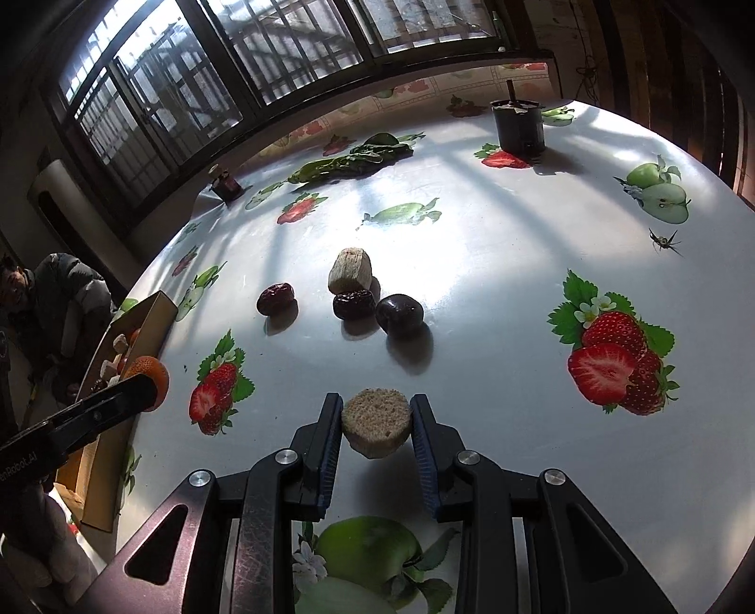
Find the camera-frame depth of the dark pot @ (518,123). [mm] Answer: 227
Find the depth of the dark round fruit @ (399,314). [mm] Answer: 152
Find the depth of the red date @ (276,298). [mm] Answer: 210
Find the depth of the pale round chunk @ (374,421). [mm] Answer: 104
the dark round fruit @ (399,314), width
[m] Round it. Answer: 0.03
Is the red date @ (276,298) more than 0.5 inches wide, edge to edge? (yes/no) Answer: yes
